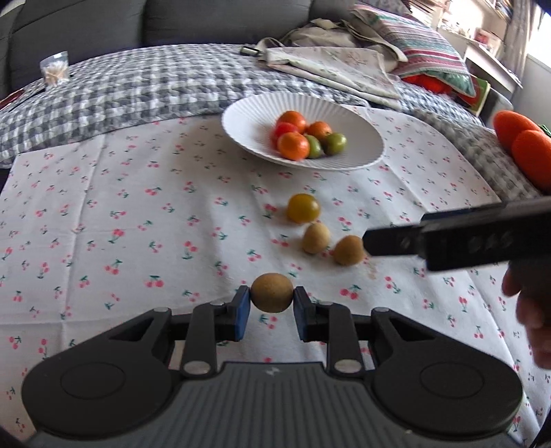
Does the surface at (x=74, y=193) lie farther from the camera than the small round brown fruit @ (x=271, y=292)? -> yes
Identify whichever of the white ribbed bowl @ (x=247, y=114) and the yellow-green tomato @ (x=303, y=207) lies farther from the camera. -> The white ribbed bowl is more distant.
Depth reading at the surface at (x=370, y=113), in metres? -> Around 0.429 metres.
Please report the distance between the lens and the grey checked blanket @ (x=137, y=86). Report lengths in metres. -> Its depth is about 0.331 metres.
